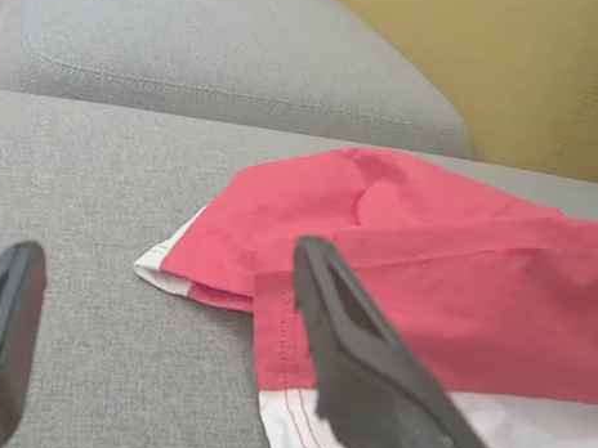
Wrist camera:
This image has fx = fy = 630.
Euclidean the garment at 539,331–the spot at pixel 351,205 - 11.4cm
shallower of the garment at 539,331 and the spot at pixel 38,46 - the garment at 539,331
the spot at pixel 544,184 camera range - 58.0cm
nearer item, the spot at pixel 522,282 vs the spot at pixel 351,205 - the spot at pixel 522,282
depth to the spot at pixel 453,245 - 28.3cm
